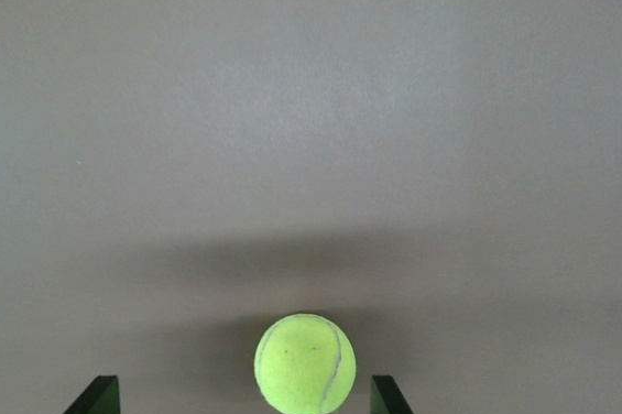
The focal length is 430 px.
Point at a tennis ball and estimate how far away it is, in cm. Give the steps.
Location: (305, 366)
Edges: (253, 367), (356, 367)
Span in the image = 356 - 253 = 103 px
True span ~ 6.5 cm
Distance from the camera = focal length * true span / span in the image = 430 * 6.5 / 103 = 27.1 cm
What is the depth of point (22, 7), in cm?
29.2
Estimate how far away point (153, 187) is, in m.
0.30
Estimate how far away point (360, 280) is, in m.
0.30
